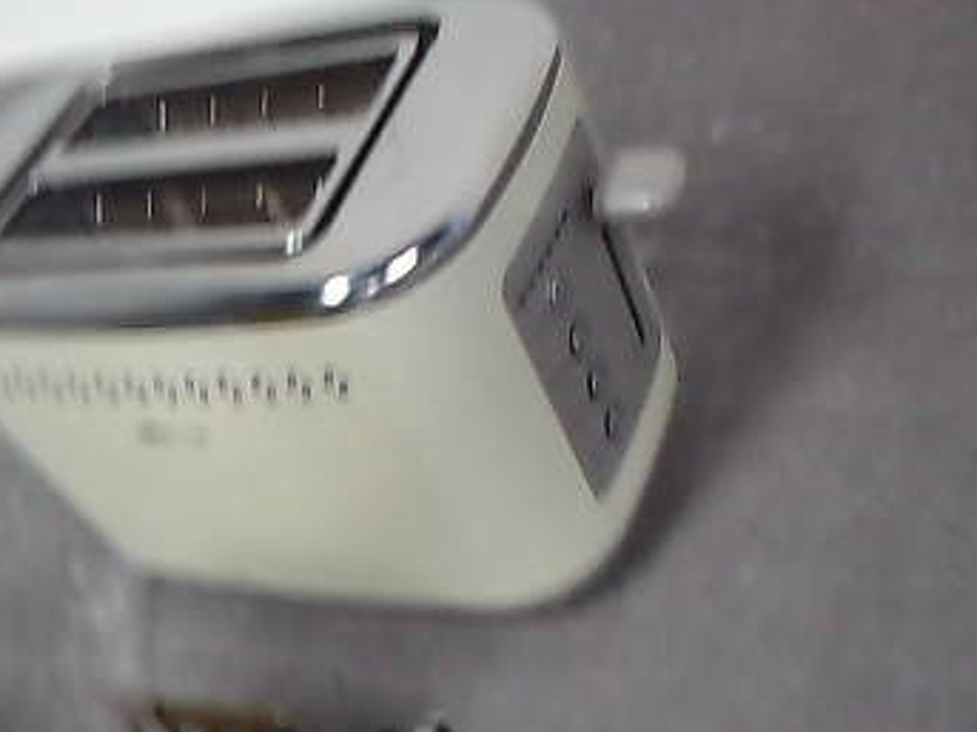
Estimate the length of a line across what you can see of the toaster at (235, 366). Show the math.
Physical size: about 20.9 cm
Edge pixels: (230, 585), (243, 44)
Size in the image = sqrt((243 - 230)^2 + (585 - 44)^2) = 541 px
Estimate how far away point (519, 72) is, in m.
0.389
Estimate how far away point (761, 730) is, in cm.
42.4
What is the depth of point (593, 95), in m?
0.688
